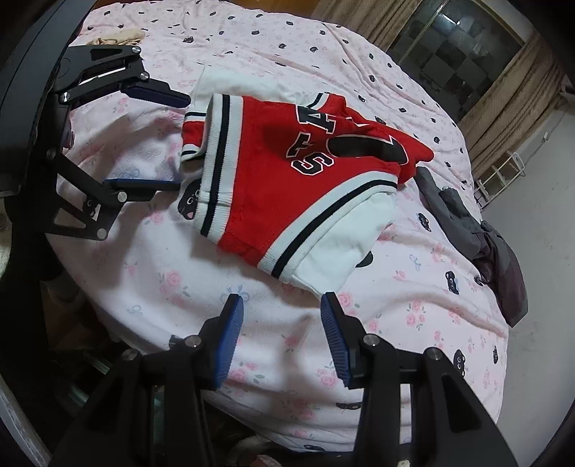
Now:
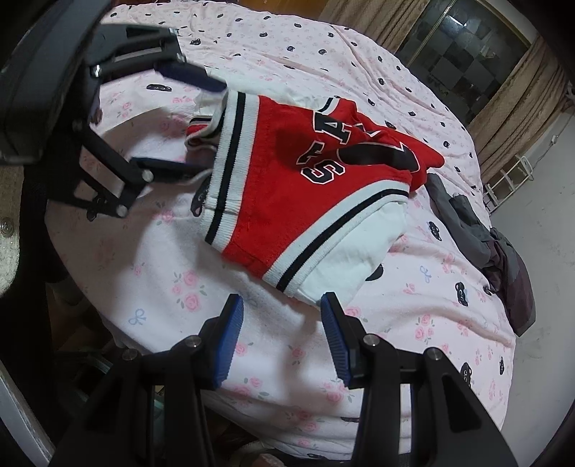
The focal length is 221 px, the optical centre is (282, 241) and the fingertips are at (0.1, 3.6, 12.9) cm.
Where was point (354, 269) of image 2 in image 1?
[345, 255]
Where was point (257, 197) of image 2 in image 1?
[248, 189]
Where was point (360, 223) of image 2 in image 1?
[350, 211]
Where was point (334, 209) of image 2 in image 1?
[324, 199]
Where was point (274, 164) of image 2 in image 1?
[262, 158]
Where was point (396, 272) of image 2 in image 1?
[386, 259]
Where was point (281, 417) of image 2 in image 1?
[277, 405]
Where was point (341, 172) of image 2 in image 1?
[330, 163]
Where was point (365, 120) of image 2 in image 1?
[355, 115]
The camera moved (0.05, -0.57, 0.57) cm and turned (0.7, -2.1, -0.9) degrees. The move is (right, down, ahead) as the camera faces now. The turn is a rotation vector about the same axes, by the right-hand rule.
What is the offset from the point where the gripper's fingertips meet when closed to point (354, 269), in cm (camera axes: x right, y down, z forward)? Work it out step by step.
Match in image 1: (345, 255)
Lens distortion: small
Without the rotation = (345, 255) rotated by (-0.7, 2.1, 0.9) degrees = (354, 259)
Shift in y = 259 - 269 = -10 px
Pixels from centre = 259 - 241 = 18 px
Depth = (focal length · move down - pixels from centre · move ahead) / shift = (221 · (-0.57) - 18 · 0.57) / (-10) = (-125.97 - 10.26) / (-10) = -136.23 / (-10) = 13.6 cm
Right of the camera ≈ 4.7 cm
Down from the camera ≈ 1.8 cm
From the fingertips = (right, down, depth) - fingertips = (4.7, 1.8, 13.6) - (0.1, 3.6, 12.9) = (4.6, -1.8, 0.7) cm
Would closing now pinch that exact spot? maybe
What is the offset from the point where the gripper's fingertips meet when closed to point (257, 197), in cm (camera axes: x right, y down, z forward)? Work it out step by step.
Match in image 1: (248, 189)
Lens distortion: small
Without the rotation = (248, 189) rotated by (-0.7, 2.1, 0.9) degrees = (257, 192)
Shift in y = 192 - 197 = -5 px, too small to triangulate
Depth by eye ≈ 12.4 cm
Right of the camera = (x - centre x) · depth / focal length = (257 - 282) · 12.4 / 221 = -1.4 cm
Down from the camera = (y - centre y) · depth / focal length = (197 - 241) · 12.4 / 221 = -2.5 cm
From the fingertips = (right, down, depth) - fingertips = (-1.4, -2.5, 12.4) - (0.1, 3.6, 12.9) = (-1.5, -6.1, -0.5) cm
Would closing now pinch that exact spot? no
